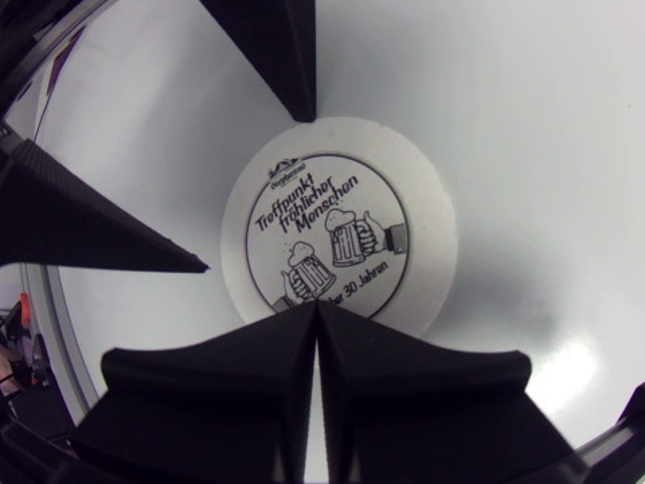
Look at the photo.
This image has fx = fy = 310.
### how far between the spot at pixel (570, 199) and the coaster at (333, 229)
10.1 cm

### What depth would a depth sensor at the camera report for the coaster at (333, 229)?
13.8 cm

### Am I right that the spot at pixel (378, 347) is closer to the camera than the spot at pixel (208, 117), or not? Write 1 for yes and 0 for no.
1

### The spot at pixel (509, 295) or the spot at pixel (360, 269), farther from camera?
the spot at pixel (360, 269)

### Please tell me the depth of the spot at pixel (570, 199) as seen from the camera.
8.1 cm

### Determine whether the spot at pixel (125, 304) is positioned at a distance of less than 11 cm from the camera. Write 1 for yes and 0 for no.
0

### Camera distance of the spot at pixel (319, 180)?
14.2 cm

